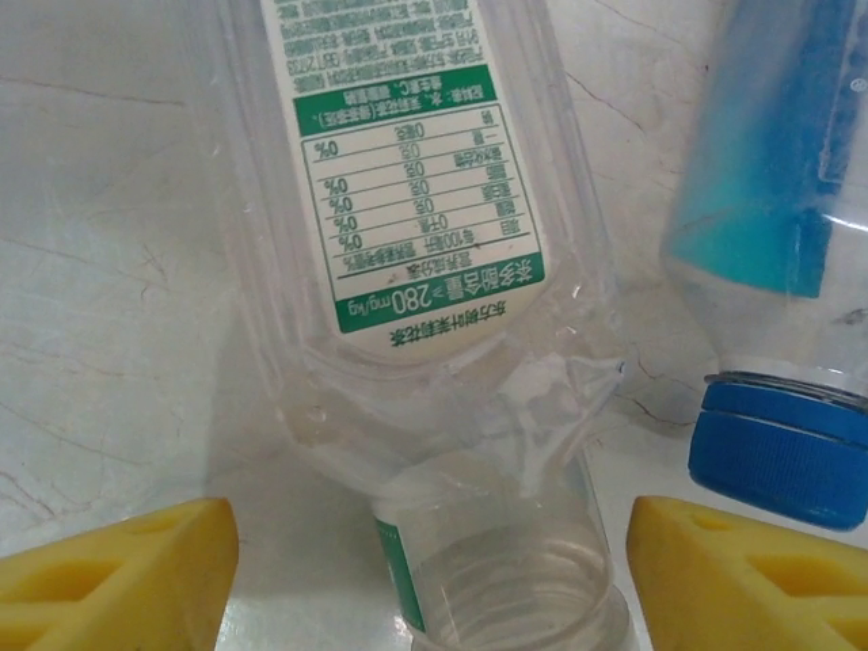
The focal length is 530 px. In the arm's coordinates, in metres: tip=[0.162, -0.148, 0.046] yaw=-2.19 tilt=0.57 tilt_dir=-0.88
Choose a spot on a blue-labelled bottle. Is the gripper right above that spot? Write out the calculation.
Blue-labelled bottle: pixel (766, 236)
Going straight down, the gripper lands at: (430, 528)
Error right in the picture ≈ 0.095 m
Error up in the picture ≈ 0.062 m
Picture right, in the arm's axes = (cos(yaw), sin(yaw)) = (cos(-2.19), sin(-2.19)) = (-0.580, -0.814)
Picture up, in the arm's axes = (-sin(yaw), cos(yaw)) = (0.814, -0.580)
Move = error right · picture right + error up · picture up = 0.095 · (-0.580, -0.814) + 0.062 · (0.814, -0.580) = (-0.005, -0.113) m
Target = tip + move = (0.162, -0.148) + (-0.005, -0.113) = (0.157, -0.261) m
Length of the move = √((-0.005)² + (-0.113)²) = 0.113 m
Lined up (within 0.02 m)? 0.113 ≥ 0.02, so no
